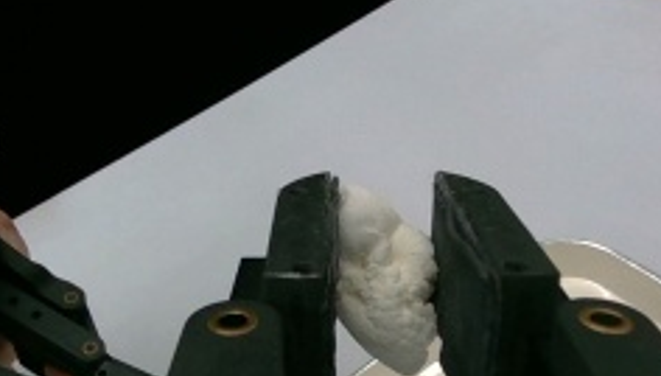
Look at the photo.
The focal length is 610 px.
- How far back from the lens is the spot at (x=645, y=223)?
1. 0.16 m 2. 0.09 m 3. 0.28 m
- 3. 0.28 m
- How far would I have to move to get from the spot at (x=382, y=296) to the spot at (x=51, y=366) in a straight line?
1. 0.02 m 2. 0.18 m 3. 0.05 m 4. 0.09 m
- 2. 0.18 m
- Taking depth into account, what's the distance between the spot at (x=99, y=346) and the spot at (x=645, y=223)?
1. 0.82 m 2. 0.36 m 3. 0.54 m 4. 0.24 m
- 4. 0.24 m
- which one closer to camera, the spot at (x=99, y=346) or the spot at (x=382, y=296)?
1. the spot at (x=99, y=346) 2. the spot at (x=382, y=296)
- 2. the spot at (x=382, y=296)
- From the spot at (x=102, y=298), how far is the spot at (x=368, y=267)?
1. 0.67 m 2. 0.32 m 3. 0.08 m 4. 0.16 m
- 2. 0.32 m
- Figure out whether the spot at (x=368, y=267) or the spot at (x=51, y=366) is nearer the camera.
1. the spot at (x=368, y=267) 2. the spot at (x=51, y=366)
- 1. the spot at (x=368, y=267)
- How far away does the spot at (x=102, y=298) sit from the point where this was shot?
1. 0.37 m 2. 0.24 m
- 1. 0.37 m
- What depth does the camera see the spot at (x=351, y=136) at?
1. 0.42 m 2. 0.75 m
- 1. 0.42 m
